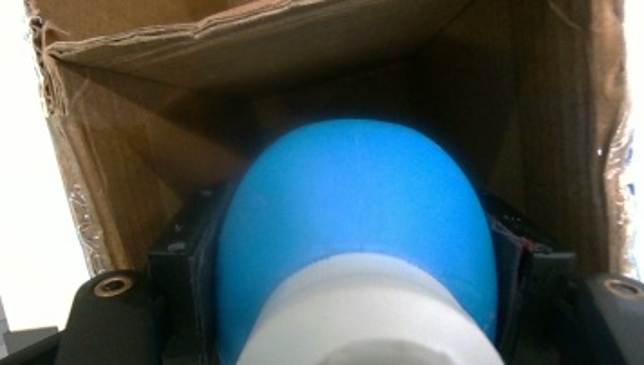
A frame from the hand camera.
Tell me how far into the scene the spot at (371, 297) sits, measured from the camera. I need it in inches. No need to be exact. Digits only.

2

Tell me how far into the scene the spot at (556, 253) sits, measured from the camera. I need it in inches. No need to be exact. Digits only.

3

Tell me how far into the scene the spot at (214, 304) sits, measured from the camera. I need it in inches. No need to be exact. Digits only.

3

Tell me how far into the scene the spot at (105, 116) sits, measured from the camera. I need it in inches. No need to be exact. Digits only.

3

